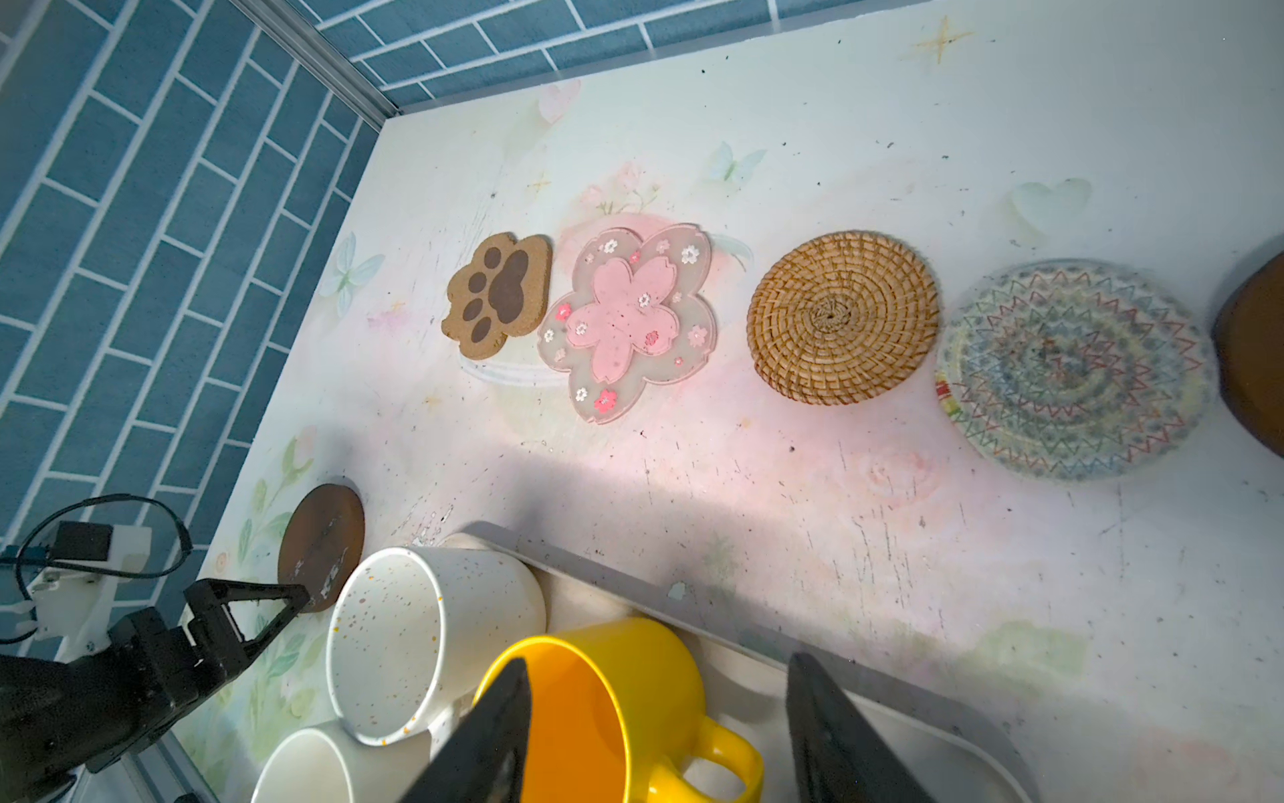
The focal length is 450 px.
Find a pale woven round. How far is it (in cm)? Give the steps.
Pixel: (844, 310)
Edges: (843, 232), (843, 403)
Size in the image = 403 - 232 = 171 px
Physical size ~ 10.8 cm
Depth = focal length * physical size / size in the image = 450 * 10.8 / 171 = 28.4 cm
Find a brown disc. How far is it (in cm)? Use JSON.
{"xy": [323, 542], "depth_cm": 41.7}
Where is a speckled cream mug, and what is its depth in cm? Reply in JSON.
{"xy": [403, 628], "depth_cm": 28.1}
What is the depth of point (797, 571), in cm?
25.2
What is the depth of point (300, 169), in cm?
58.5
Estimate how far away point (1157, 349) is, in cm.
21.0
